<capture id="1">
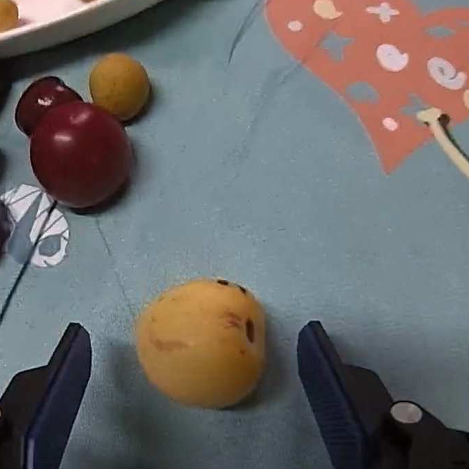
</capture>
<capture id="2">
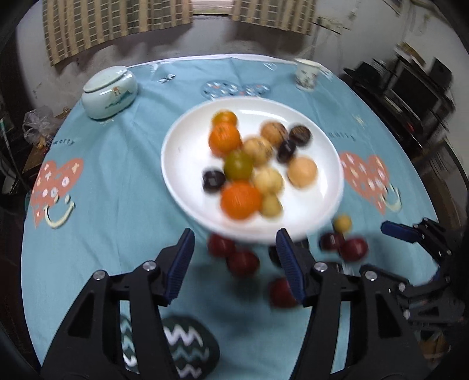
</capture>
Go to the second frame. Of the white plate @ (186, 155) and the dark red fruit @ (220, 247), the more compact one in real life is the dark red fruit.
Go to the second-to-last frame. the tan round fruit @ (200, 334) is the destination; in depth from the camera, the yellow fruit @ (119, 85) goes closer
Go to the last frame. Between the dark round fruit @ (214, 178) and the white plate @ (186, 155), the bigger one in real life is the white plate.
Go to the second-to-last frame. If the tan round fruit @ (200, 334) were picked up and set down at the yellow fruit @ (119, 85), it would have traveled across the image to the left.
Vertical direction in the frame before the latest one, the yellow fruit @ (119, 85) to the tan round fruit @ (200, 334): down.
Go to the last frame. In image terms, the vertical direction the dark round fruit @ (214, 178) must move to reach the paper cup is up.
